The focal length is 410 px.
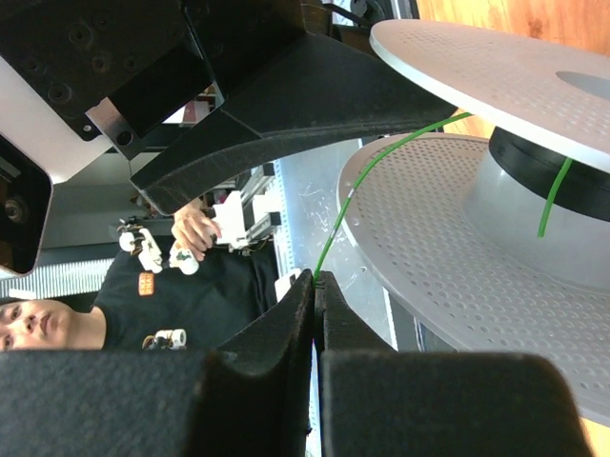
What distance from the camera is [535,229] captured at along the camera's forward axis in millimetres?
156

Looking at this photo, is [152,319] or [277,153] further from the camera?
[152,319]

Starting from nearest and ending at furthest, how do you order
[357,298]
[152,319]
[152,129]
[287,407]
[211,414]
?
1. [211,414]
2. [287,407]
3. [152,129]
4. [357,298]
5. [152,319]

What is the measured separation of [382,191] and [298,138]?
0.06 m

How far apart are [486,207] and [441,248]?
2.8cm

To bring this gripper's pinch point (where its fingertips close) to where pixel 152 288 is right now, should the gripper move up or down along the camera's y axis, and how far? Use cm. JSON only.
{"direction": "down", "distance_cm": 15.3}

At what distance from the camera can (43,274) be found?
11.436ft

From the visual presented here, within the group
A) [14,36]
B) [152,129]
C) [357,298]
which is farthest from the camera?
[357,298]

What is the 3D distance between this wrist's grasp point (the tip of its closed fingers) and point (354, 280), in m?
0.45

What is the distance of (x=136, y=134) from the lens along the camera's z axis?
158 millimetres

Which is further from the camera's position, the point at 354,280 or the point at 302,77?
the point at 354,280

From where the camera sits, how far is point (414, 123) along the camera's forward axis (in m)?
0.14

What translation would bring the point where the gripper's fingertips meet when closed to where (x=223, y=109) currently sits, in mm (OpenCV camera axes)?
(-37, -65, 13)

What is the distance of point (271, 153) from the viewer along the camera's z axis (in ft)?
0.52

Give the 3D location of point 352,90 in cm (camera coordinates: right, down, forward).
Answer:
(1.8, -5.2, 15.3)

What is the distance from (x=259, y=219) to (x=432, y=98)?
90.1 cm

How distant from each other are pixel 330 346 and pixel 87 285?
12.791ft

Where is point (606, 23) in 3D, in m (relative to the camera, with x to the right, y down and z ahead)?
(0.187, -0.128, 0.238)

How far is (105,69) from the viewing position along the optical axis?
13.0 centimetres

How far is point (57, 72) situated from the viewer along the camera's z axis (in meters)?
0.12

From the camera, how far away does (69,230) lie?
3.74 meters

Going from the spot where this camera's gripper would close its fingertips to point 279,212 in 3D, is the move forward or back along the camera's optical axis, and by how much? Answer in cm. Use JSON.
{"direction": "forward", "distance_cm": 74.1}

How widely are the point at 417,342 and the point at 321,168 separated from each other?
1.076ft

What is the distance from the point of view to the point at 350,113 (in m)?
0.15

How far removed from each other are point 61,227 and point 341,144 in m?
3.84

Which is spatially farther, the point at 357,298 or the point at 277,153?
the point at 357,298

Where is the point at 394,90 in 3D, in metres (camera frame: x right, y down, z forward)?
(0.033, -0.051, 0.148)
